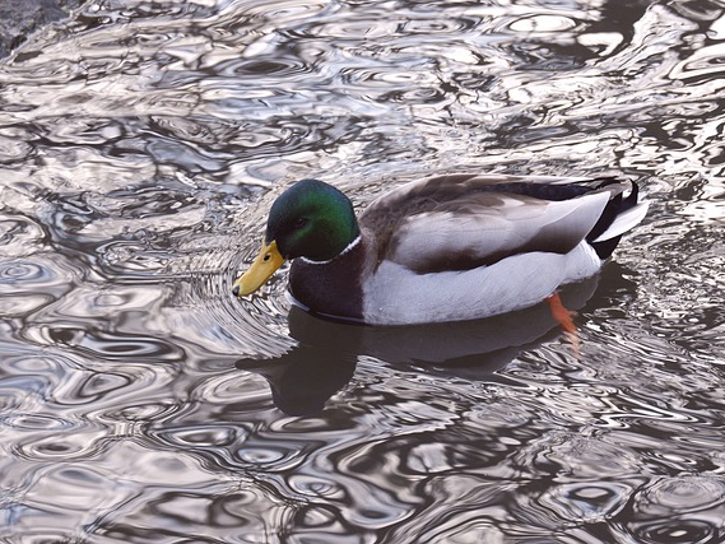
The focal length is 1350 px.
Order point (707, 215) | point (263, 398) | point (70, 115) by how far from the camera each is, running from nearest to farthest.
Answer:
point (263, 398) → point (707, 215) → point (70, 115)

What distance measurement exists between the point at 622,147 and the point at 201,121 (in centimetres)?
234

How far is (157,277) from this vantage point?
624cm

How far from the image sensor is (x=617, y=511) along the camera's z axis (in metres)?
4.64

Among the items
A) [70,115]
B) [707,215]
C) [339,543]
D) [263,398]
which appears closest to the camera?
[339,543]

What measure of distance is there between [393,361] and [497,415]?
2.19 ft

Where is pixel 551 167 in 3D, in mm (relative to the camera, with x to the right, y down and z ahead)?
(983, -545, 7010)

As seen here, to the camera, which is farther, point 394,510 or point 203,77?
point 203,77

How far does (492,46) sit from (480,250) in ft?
9.17

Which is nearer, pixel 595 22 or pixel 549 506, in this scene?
pixel 549 506

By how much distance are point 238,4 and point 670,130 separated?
10.7 feet

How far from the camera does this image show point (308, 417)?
533cm

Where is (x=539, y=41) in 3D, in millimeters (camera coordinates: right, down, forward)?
(1099, -1431, 8345)

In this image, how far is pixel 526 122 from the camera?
24.3ft

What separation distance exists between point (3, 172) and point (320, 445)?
9.50ft

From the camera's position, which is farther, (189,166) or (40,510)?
(189,166)

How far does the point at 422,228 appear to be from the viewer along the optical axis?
19.2 ft

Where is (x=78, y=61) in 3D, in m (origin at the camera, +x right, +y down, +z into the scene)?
(-1.75, -1.30, 8.32)

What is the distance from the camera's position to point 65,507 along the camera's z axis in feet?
15.7

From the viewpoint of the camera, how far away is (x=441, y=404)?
5354 mm

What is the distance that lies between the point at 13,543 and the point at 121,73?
4151mm

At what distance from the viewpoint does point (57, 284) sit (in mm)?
6185

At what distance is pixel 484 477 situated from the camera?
16.0 feet
